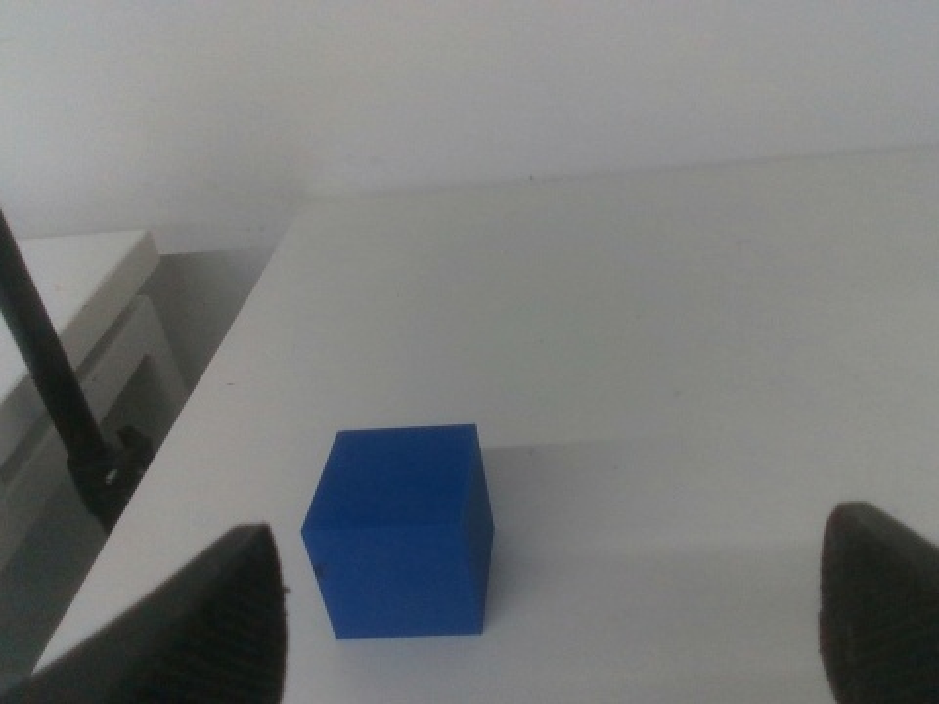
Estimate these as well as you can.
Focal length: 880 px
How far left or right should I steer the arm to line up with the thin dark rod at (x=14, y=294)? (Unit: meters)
0.235 to the left
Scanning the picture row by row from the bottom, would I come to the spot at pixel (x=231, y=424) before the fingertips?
nope
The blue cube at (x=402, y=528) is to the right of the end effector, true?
nope
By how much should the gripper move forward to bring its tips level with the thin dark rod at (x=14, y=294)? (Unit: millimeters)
281
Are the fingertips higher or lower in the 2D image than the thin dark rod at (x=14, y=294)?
lower
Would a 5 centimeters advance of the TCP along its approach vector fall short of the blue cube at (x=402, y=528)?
yep
